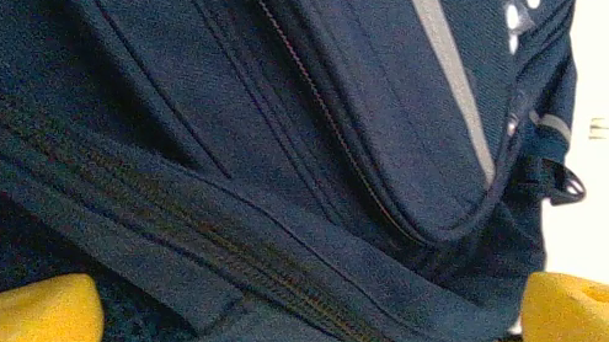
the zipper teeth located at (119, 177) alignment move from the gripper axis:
1.4 inches left and 0.9 inches up
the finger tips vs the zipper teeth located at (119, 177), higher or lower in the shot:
lower
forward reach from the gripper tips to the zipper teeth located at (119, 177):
0.3 inches
